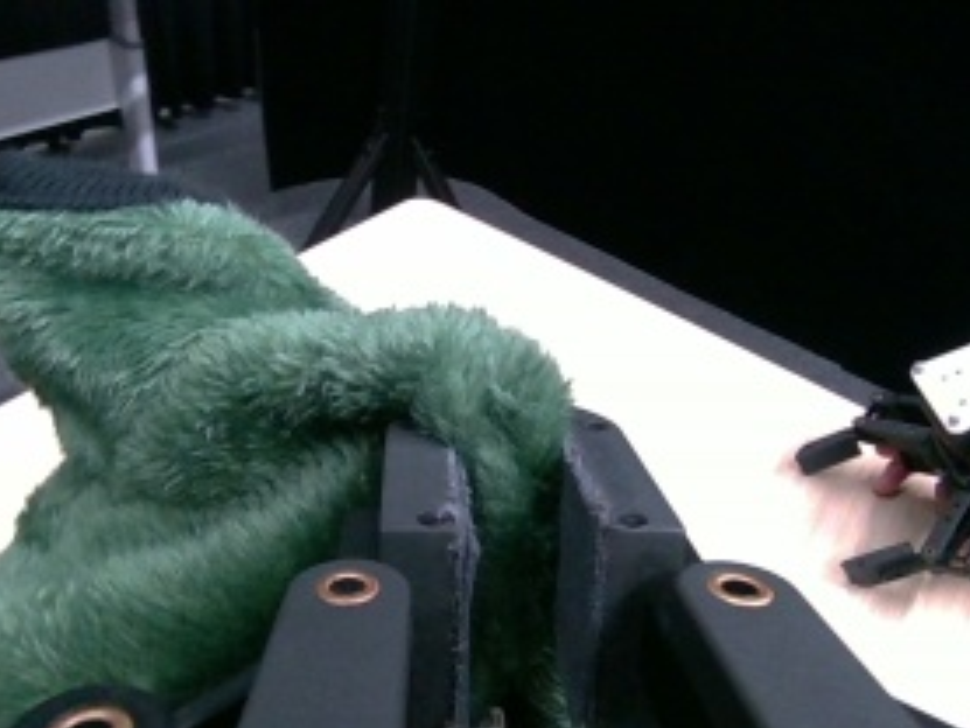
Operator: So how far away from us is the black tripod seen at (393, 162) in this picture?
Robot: Estimated at 170.9 cm.
